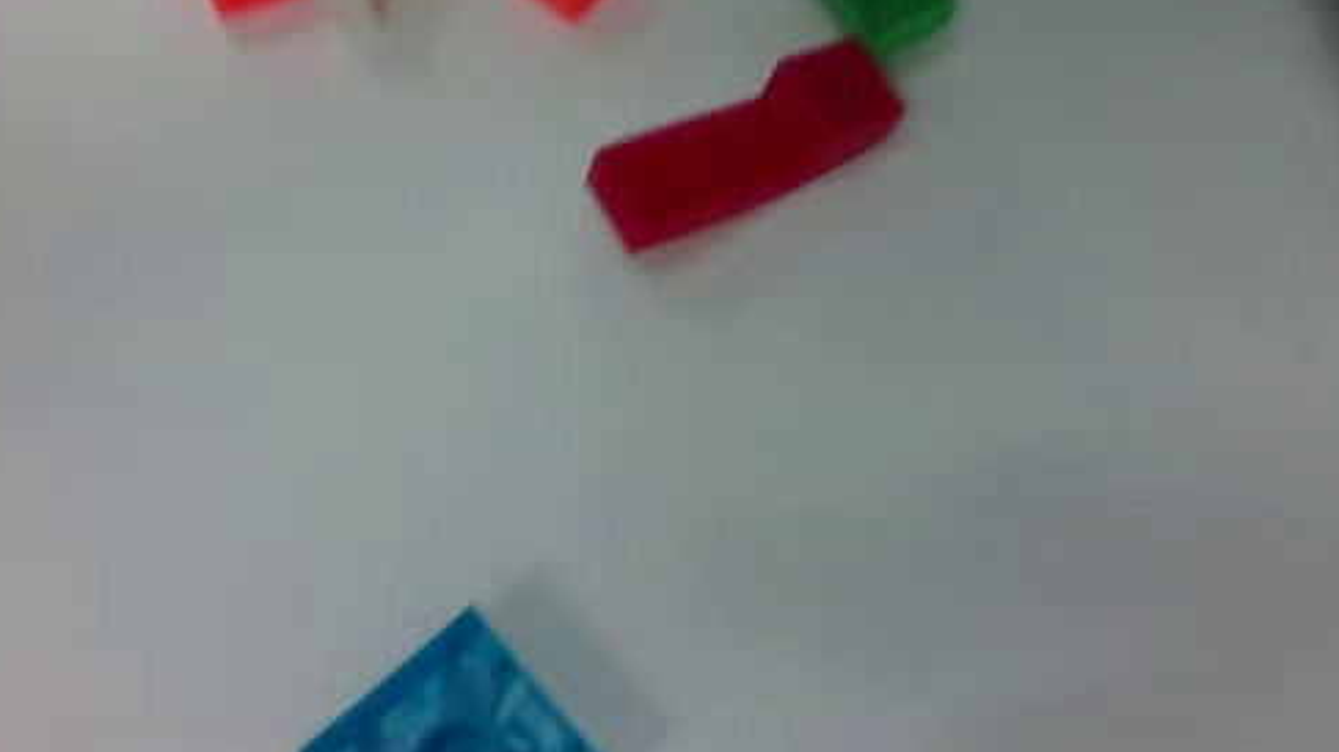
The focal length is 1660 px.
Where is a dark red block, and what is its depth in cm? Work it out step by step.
Position in the image: (668, 183)
Edge pixels: (607, 214), (885, 79)
Span in the image = √((885 − 607)² + (214 − 79)²) = 309 px
Actual span ≈ 4.7 cm
Depth = focal length × actual span / span in the image = 1660 × 4.7 / 309 = 25.2 cm
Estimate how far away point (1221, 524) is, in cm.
23.6
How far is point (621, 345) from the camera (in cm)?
25.0
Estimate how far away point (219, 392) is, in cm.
25.0
